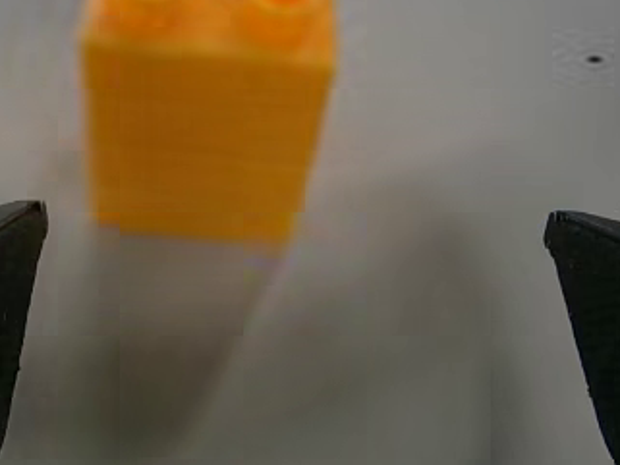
* **range point [201, 174] to point [184, 330] (cm):** 2.4
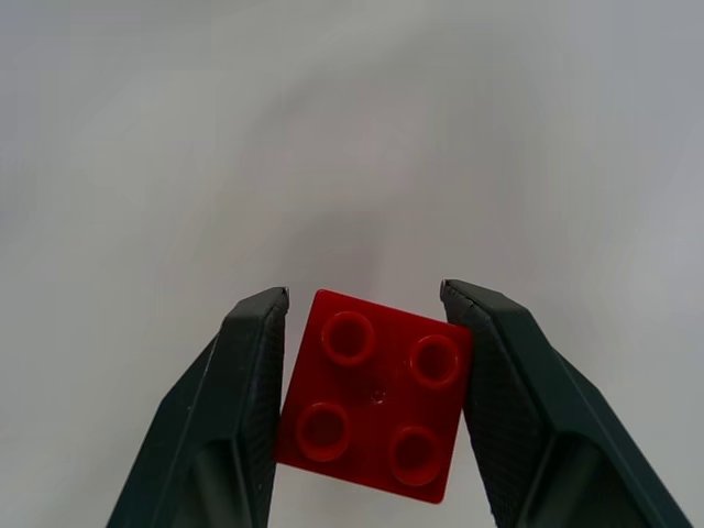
* **range point [479, 463] to point [402, 388] (cm):** 2.0
